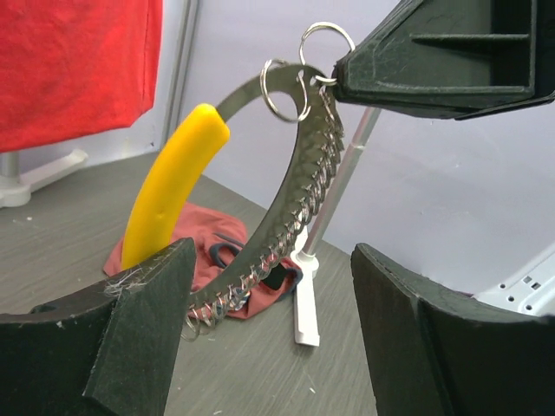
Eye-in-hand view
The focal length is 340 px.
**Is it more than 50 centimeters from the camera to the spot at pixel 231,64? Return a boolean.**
True

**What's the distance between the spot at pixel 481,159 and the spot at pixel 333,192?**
Estimated: 31.3 centimeters.

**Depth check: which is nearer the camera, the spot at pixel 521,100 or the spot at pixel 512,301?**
The spot at pixel 521,100, I think.

